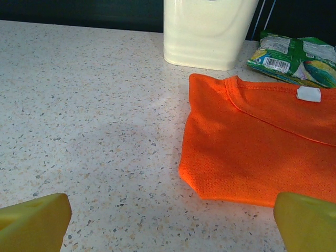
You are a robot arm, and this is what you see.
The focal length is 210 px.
est. distance the green printed snack packet at pixel <294, 52> to the bright orange soft-cloth t-shirt at pixel <252, 152> = 23.0 cm
the small white label at pixel <309, 94> longest visible dimension = 2.6 cm
the small white label at pixel <309, 94> range from camera = 22.5 cm
the cream-coloured ceramic-looking knife block at pixel <210, 31> observed depth = 26.9 cm
nearer of the bright orange soft-cloth t-shirt at pixel <252, 152> and the green printed snack packet at pixel <294, 52> = The bright orange soft-cloth t-shirt
